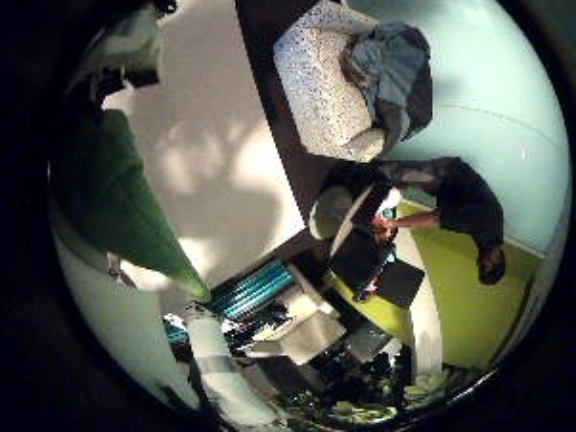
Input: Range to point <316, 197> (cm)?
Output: 133 centimeters
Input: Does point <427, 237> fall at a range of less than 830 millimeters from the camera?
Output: no
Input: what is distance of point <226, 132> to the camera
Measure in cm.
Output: 16 centimeters
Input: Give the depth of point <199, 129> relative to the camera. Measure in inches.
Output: 6 inches
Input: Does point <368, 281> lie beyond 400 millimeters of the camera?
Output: yes
